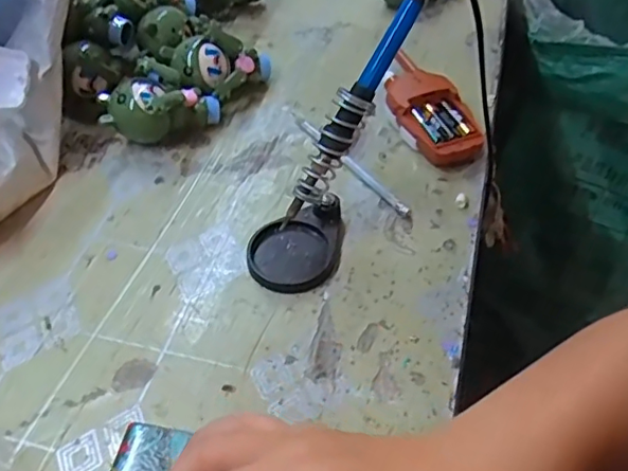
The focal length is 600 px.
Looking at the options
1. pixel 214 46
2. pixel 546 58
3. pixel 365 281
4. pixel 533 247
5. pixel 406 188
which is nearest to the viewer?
pixel 365 281

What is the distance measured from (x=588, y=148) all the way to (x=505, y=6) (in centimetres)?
23.0

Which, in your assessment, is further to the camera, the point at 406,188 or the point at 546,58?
the point at 546,58

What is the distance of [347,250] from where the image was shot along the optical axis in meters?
0.471

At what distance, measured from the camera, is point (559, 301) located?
2.957 feet

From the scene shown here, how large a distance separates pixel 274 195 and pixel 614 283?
2.014ft

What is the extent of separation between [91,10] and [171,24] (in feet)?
0.239

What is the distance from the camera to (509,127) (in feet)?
2.651

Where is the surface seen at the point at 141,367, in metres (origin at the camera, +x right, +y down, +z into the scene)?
(-0.119, 0.091, 0.409)

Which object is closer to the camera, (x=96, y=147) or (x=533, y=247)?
(x=96, y=147)

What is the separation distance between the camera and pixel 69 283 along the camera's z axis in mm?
454

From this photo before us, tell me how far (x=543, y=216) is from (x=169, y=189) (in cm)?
55.7

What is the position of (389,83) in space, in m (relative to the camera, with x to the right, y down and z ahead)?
(0.072, -0.145, 0.575)

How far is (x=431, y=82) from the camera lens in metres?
0.558

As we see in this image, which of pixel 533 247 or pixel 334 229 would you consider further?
pixel 533 247

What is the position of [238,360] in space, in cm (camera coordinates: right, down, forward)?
(-5.2, 8.7, 41.1)

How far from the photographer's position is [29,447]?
37.2 centimetres

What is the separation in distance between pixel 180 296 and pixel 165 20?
29.5 centimetres

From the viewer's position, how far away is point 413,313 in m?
0.432

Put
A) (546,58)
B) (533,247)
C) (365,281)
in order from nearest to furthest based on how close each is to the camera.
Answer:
(365,281) → (546,58) → (533,247)

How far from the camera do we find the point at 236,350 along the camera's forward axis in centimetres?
41.6

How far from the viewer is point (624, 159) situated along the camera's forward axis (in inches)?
31.51

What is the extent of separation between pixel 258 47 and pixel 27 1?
0.250 metres
